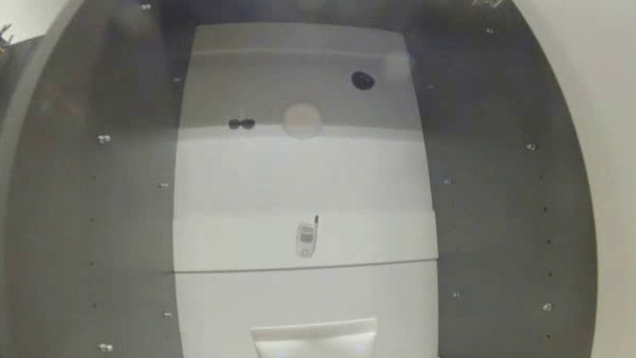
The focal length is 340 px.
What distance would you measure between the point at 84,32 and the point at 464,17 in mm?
423

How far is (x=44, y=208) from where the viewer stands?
0.461 ft

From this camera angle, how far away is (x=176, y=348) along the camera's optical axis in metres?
0.332

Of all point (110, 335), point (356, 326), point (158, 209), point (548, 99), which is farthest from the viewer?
point (158, 209)

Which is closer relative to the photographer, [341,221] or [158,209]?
[158,209]

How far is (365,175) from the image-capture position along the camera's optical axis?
0.474 meters

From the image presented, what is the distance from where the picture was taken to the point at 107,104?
0.743 feet

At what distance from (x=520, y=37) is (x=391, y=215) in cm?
31.5

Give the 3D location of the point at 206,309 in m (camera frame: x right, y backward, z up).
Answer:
(-0.144, -0.379, -0.185)

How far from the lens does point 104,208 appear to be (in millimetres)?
220

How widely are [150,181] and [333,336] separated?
0.295 meters

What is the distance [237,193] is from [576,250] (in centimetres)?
39.5

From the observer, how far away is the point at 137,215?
0.290 meters

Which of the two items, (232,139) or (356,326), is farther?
(232,139)

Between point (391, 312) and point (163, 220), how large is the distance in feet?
1.076

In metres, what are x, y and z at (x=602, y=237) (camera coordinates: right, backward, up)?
(0.204, -0.172, -0.036)

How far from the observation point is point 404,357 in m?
0.392

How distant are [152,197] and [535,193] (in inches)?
15.52

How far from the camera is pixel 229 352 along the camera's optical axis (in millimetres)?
363

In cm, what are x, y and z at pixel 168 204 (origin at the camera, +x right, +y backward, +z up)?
(-19.1, -39.8, -3.2)

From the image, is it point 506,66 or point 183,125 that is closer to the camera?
point 506,66

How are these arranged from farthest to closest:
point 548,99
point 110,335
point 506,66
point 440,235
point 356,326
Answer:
point 440,235 → point 506,66 → point 548,99 → point 110,335 → point 356,326

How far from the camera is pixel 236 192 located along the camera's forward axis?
17.25 inches
